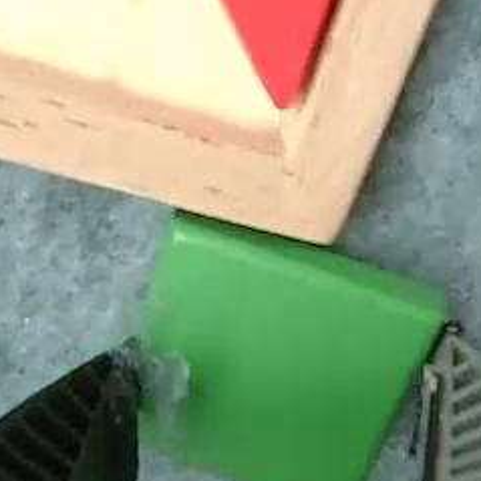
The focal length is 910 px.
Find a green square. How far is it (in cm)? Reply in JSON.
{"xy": [300, 339], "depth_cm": 11.7}
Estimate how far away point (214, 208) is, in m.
0.108
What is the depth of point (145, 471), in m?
0.137
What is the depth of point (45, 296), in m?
0.122
